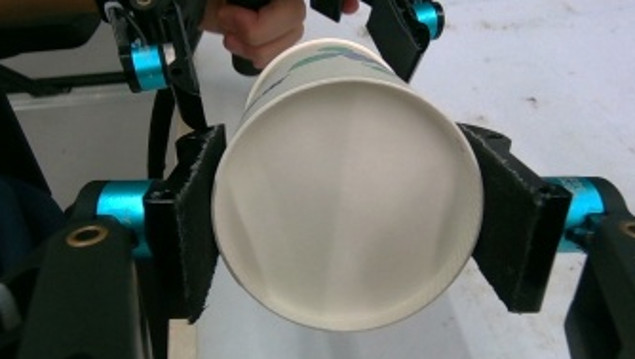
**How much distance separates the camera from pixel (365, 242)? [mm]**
Around 88mm.

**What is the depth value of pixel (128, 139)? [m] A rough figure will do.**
Approximately 1.20m.

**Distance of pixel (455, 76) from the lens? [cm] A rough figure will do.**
Depth: 35cm.

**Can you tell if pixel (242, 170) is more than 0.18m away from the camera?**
No.

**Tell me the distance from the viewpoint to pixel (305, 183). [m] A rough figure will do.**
It's 0.08m away.

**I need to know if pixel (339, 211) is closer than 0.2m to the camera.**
Yes.

